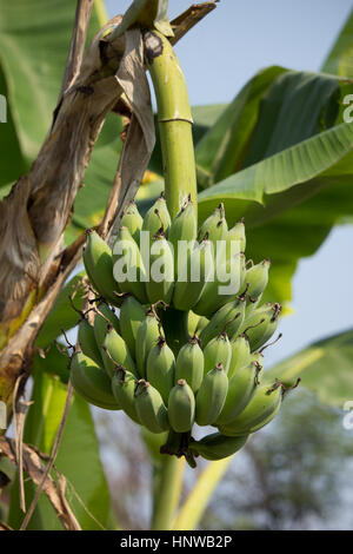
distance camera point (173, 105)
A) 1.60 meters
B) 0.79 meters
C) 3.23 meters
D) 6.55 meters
A
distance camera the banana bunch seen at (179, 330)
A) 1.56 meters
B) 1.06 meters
A
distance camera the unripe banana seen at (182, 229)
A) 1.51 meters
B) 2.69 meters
A
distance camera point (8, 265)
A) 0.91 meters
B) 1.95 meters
B
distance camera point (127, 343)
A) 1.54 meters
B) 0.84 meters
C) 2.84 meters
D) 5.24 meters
A
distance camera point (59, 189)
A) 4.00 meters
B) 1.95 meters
B
